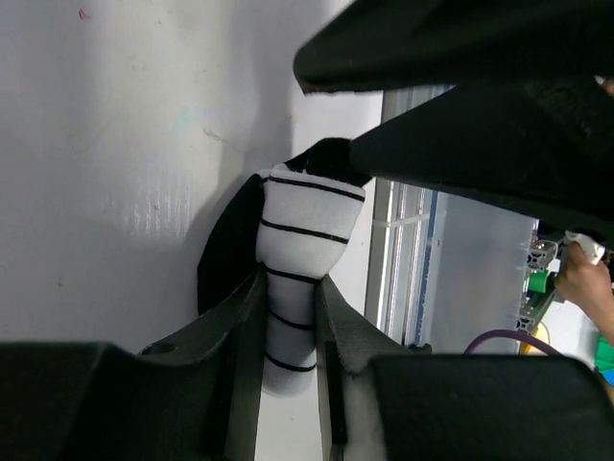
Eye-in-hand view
Give me the depth of the striped sock @ (303,252).

13 cm

The surface at (278,285) is how far from the camera?

13 cm

I'm trying to tell which is farther from the camera, the surface at (73,273) or the surface at (288,371).

the surface at (288,371)

What's the distance from my viewpoint to the surface at (23,161)?

9 cm

Estimate depth: the surface at (29,177).

9 cm

Can you tell how far the surface at (330,34) is from the camera?

10 cm

Let me check the distance from the surface at (23,161) to the striped sock @ (303,252).

8 cm

